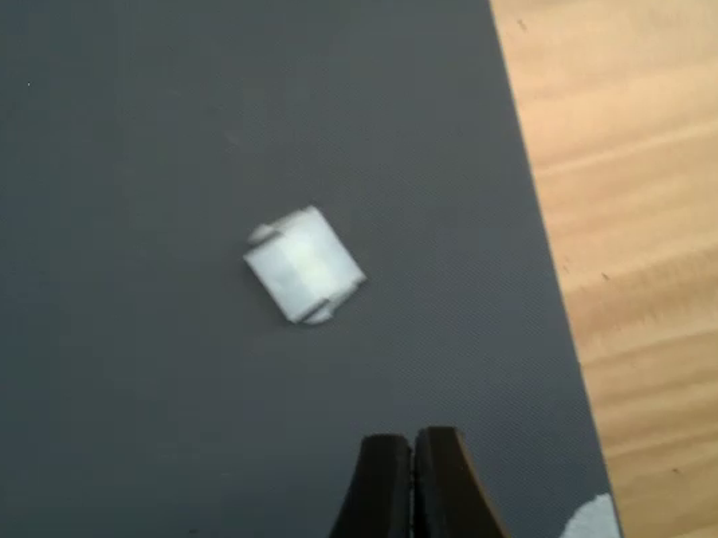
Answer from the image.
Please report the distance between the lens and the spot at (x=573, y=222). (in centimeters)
24.5 cm

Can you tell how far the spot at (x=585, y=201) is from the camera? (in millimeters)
246 mm

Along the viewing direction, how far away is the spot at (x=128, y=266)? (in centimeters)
23.5 cm

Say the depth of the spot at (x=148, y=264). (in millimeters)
236 mm

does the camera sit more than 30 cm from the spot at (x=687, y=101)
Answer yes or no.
No

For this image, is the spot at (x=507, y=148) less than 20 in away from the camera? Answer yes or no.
Yes

